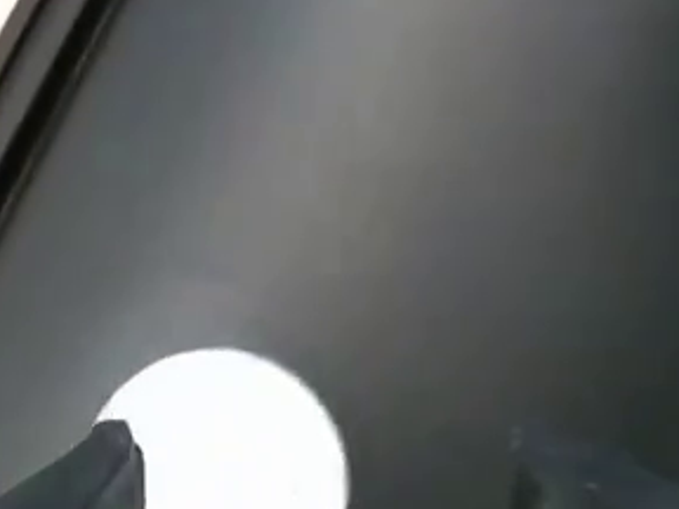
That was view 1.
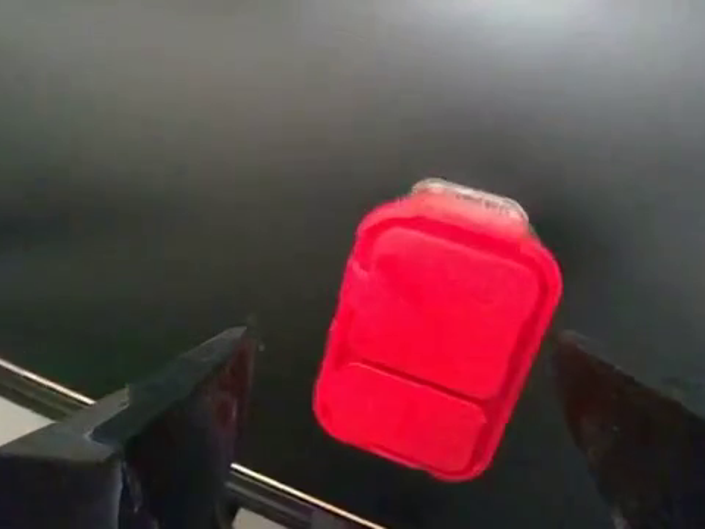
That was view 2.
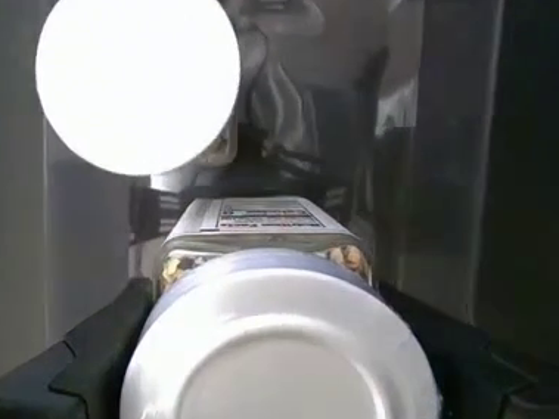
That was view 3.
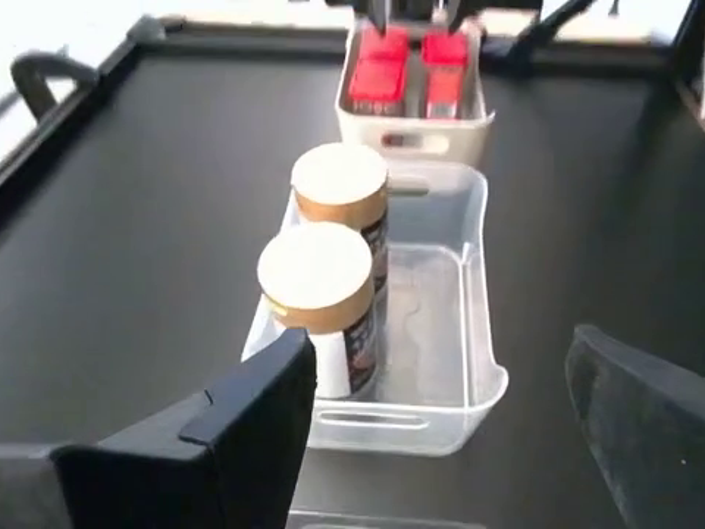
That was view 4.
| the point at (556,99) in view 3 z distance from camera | 239 millimeters |
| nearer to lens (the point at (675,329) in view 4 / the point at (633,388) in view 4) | The point at (633,388) in view 4 |
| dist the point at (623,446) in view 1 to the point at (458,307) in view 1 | 68 millimeters |
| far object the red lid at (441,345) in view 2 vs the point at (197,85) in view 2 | The point at (197,85) in view 2 |
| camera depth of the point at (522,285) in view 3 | 248 millimeters |
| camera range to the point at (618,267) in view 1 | 266 millimeters |
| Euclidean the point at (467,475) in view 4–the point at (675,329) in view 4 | 205 millimeters |
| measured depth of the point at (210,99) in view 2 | 206 millimeters |
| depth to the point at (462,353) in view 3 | 73 millimeters |
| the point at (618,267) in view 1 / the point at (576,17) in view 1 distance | 92 millimeters |
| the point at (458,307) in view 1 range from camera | 254 millimeters |
